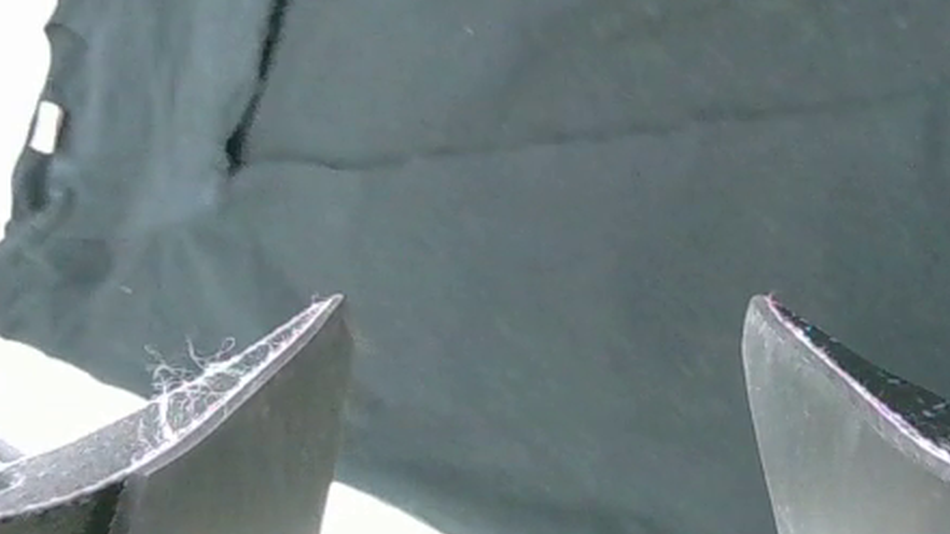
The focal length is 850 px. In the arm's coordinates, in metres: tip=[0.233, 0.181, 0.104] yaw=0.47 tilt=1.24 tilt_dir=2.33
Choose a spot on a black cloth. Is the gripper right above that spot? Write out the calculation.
Black cloth: at (554, 22)
Where the gripper would land: (774, 357)
Error right in the picture ≈ -0.068 m
Error up in the picture ≈ 0.116 m
Picture right, in the arm's axes = (cos(yaw), sin(yaw)) = (cos(0.47), sin(0.47)) = (0.892, 0.453)
Picture up, in the arm's axes = (-sin(yaw), cos(yaw)) = (-0.453, 0.892)
Move = error right × picture right + error up × picture up = -0.068 × (0.892, 0.453) + 0.116 × (-0.453, 0.892) = (-0.113, 0.073) m
Goal = tip + move = (0.233, 0.181) + (-0.113, 0.073) = (0.120, 0.254) m
Distance to move = √((-0.113)² + 0.073²) = 0.135 m
Lined up (within 0.02 m)? 0.135 ≥ 0.02, so no
